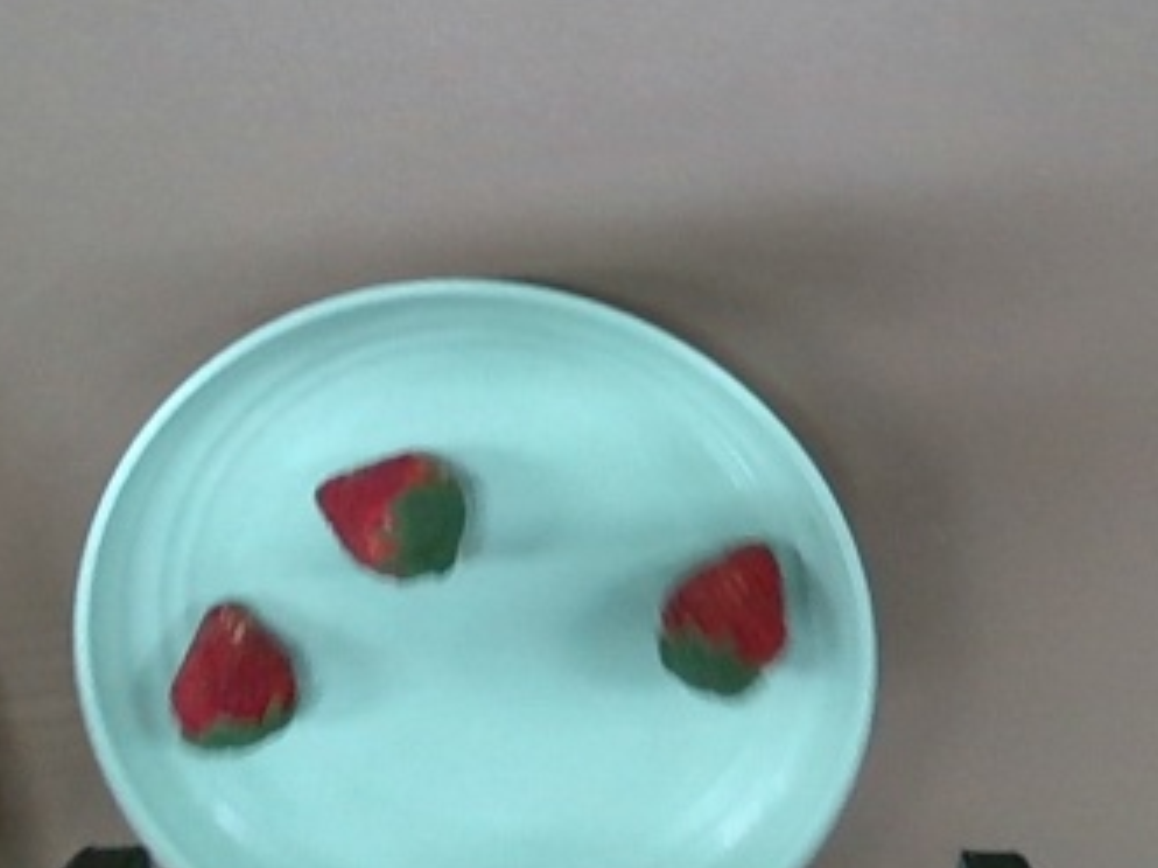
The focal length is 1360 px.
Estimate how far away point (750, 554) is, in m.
0.343
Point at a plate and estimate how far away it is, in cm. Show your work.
Position in the image: (498, 817)
Opposite edges: (78, 645), (872, 645)
Size in pixels = 872 - 78 = 794 px
Real size ≈ 19.8 cm
Distance = focal length · real size / size in pixels = 1360 · 19.8 / 794 = 33.9 cm
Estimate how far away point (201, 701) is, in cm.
33.5
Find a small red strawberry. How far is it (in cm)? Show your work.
Position in the image: (722, 635)
Opposite edges: (676, 672), (778, 570)
Size in pixels = √((778 - 676)² + (672 - 570)²) = 144 px
Real size ≈ 3.6 cm
Distance = focal length · real size / size in pixels = 1360 · 3.6 / 144 = 34.0 cm
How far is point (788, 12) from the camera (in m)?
0.320
